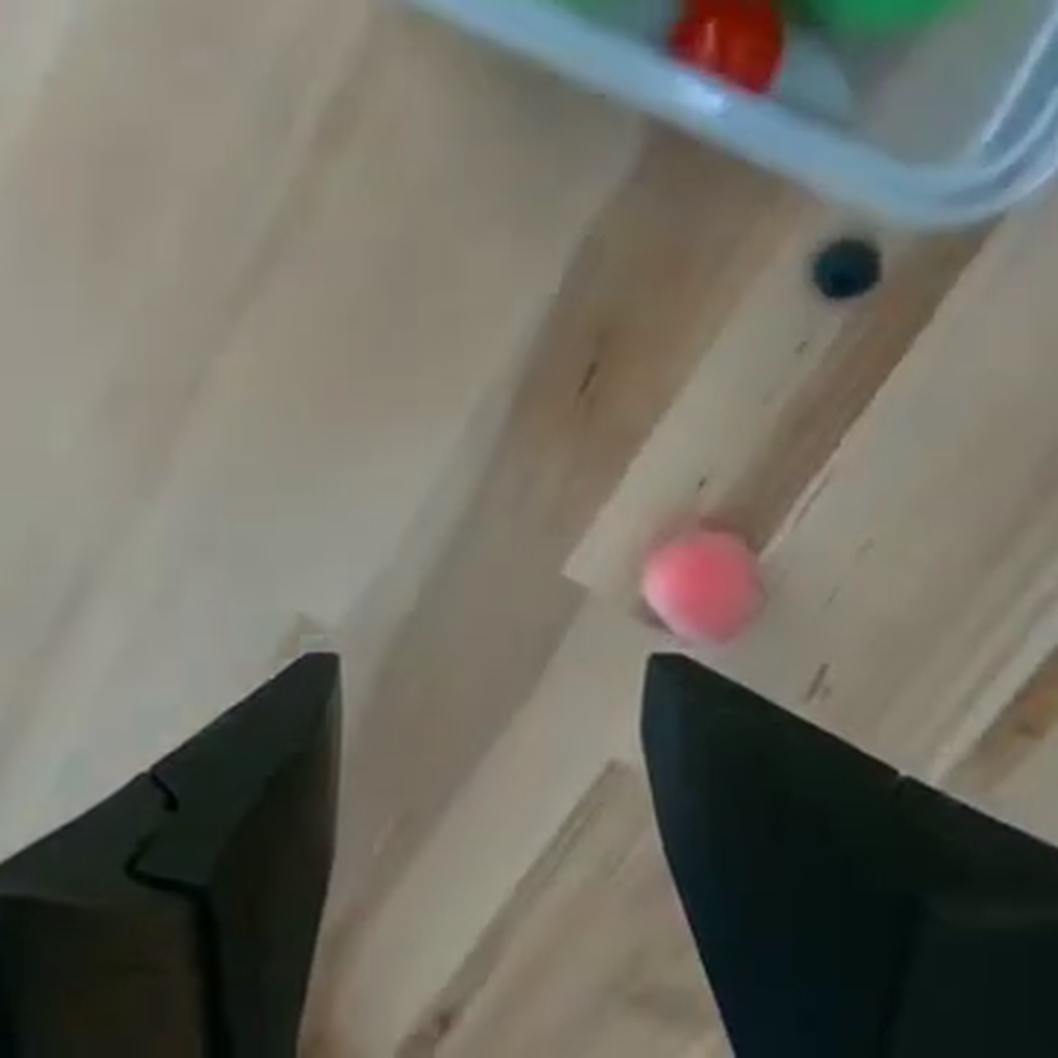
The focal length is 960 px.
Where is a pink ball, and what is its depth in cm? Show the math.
Pixel: (703, 577)
Endpoints: (662, 542), (745, 625)
Apparent span = sqrt((745 - 662)**2 + (625 - 542)**2) = 117 px
Actual span ~ 3.2 cm
Depth = focal length * actual span / apparent span = 960 * 3.2 / 117 = 26.3 cm
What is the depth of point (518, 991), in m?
0.311
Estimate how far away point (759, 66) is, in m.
0.219
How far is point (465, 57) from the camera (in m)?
0.228
